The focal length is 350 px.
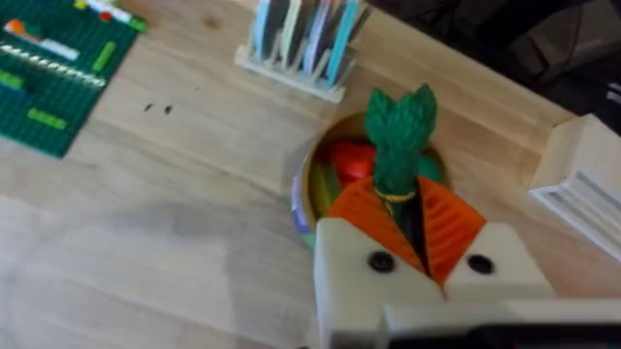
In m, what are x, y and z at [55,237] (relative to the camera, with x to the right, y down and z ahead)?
(-0.221, 0.052, 0.310)

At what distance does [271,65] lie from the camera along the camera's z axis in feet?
1.286

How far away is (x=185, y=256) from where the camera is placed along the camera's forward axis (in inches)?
13.14

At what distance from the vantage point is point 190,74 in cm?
38.1

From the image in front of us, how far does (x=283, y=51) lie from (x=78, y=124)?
0.207 m

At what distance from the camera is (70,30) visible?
35.2cm

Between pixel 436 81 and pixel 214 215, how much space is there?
333mm

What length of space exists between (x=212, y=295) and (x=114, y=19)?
30.0 centimetres

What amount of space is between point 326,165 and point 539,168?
0.331 m

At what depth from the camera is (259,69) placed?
1.306ft

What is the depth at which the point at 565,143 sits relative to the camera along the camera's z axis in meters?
0.465

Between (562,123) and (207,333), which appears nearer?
(207,333)

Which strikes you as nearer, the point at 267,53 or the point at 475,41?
the point at 267,53

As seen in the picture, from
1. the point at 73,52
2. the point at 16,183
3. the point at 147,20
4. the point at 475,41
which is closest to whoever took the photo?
the point at 16,183

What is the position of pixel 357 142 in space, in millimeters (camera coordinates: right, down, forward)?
(50, -35, 355)

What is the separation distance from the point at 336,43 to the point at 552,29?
6.499 ft

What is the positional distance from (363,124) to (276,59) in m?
0.135

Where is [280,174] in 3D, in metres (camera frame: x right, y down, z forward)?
(-0.029, -0.003, 0.380)

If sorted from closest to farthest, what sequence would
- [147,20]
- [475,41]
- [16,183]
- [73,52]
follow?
1. [16,183]
2. [73,52]
3. [147,20]
4. [475,41]

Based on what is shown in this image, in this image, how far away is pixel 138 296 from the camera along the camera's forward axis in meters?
0.315

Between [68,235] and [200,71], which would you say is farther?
[200,71]

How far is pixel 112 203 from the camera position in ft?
1.077

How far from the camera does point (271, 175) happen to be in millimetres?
377
